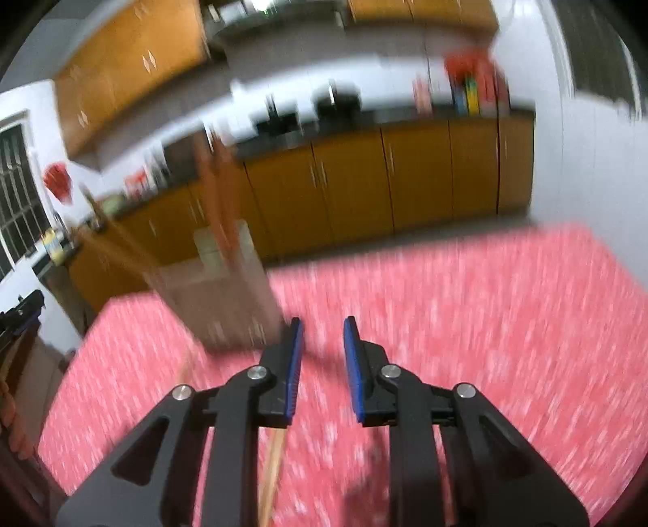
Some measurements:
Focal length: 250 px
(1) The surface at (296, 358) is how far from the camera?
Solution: Maybe 8.9cm.
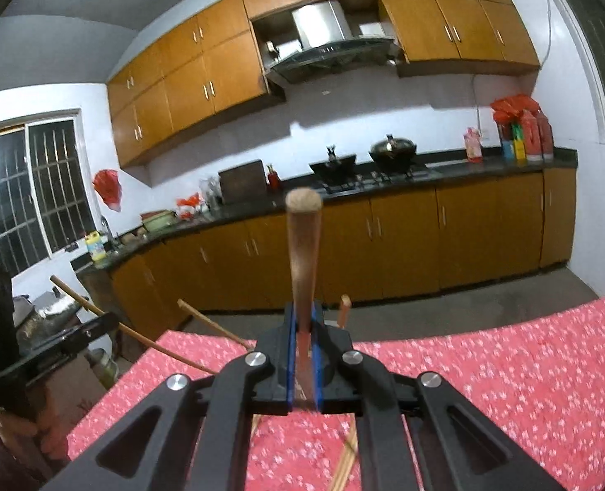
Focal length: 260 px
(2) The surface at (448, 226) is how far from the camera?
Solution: Maybe 125.9cm.
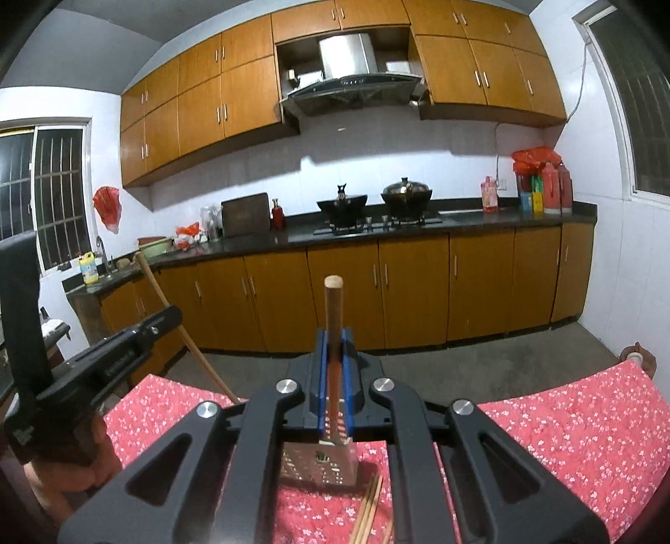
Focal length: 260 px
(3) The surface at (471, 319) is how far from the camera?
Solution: Maybe 134.9cm.
